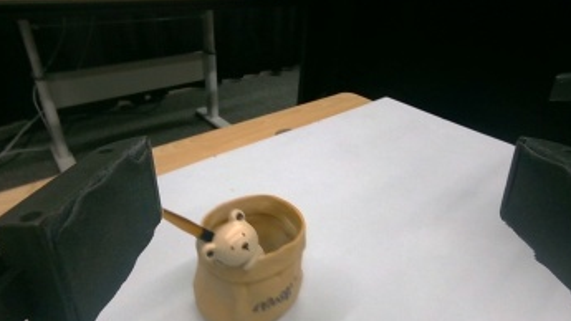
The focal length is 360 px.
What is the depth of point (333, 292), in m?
0.311
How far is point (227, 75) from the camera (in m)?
2.447
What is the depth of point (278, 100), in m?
2.321
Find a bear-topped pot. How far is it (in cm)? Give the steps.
Position in the image: (247, 293)
Edge pixels: (198, 263), (300, 268)
Span in pixels = √((300 - 198)² + (268 - 263)²) = 102 px
Actual span ≈ 7.3 cm
Distance = focal length · actual span / span in pixels = 360 · 7.3 / 102 = 25.8 cm
